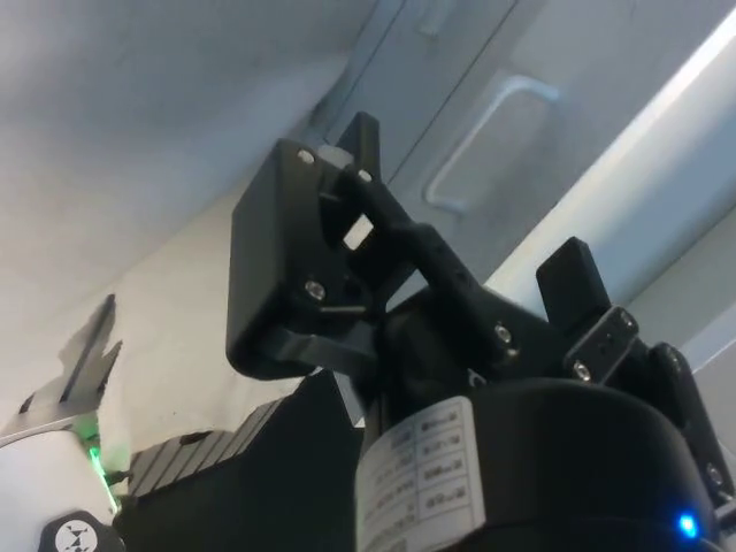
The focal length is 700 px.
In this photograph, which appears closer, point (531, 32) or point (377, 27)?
point (531, 32)

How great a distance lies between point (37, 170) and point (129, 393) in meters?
0.376

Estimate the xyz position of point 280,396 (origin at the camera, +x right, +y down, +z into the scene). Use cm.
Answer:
(-14.1, 16.9, 109.6)

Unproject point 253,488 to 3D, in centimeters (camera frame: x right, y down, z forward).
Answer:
(-19.9, 34.0, 119.7)

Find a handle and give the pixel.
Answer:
(468, 139)

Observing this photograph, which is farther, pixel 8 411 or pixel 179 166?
pixel 8 411

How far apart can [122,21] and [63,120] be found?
0.244 feet

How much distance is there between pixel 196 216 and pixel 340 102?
15.8cm

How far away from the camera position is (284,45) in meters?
0.508

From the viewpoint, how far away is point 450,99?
507mm

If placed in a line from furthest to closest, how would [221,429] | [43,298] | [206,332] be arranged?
[221,429] → [206,332] → [43,298]

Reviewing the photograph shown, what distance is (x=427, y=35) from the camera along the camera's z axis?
51.1 cm

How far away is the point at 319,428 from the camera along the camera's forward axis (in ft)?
4.163

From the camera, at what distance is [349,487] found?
1.236 m

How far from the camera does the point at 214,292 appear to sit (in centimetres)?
72.1

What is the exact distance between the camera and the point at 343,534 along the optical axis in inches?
46.89

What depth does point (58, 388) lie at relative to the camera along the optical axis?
2.252 ft

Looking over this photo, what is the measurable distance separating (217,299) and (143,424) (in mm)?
236
